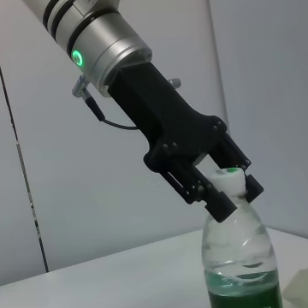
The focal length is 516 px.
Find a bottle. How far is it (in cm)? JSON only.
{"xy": [244, 287], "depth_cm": 41.7}
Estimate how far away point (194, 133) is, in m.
0.395
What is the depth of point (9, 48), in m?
0.796
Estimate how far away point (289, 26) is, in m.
0.700
